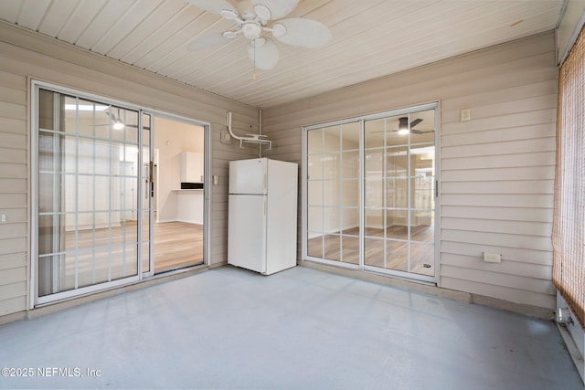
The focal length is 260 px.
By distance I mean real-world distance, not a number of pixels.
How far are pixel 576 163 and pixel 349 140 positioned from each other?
2.36m

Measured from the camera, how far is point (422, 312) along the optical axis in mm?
2512

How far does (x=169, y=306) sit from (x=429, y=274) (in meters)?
2.92

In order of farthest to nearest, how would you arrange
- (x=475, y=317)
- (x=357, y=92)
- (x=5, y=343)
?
(x=357, y=92) > (x=475, y=317) > (x=5, y=343)

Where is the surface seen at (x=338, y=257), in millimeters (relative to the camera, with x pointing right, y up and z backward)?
(690, -929, -3924)

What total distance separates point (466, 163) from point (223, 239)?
11.0 feet

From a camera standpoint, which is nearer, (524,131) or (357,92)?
(524,131)

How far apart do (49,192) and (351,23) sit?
3238 mm

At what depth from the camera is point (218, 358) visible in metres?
1.81

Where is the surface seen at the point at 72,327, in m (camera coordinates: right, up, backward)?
(-1.85, -1.12, -2.21)

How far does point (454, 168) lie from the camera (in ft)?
9.34

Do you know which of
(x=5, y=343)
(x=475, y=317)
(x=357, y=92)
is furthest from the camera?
(x=357, y=92)

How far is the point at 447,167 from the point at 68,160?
4.00 m

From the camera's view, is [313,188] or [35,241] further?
[313,188]

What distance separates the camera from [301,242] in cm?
417

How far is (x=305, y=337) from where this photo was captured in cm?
209

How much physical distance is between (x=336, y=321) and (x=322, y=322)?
0.46 ft

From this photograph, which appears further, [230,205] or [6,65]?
[230,205]

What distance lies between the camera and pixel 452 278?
285 centimetres

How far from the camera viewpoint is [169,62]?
2.99m

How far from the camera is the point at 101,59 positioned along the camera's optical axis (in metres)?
2.82

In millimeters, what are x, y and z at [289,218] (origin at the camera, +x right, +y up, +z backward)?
(-48, -357, -3943)

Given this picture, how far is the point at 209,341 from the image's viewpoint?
2023mm
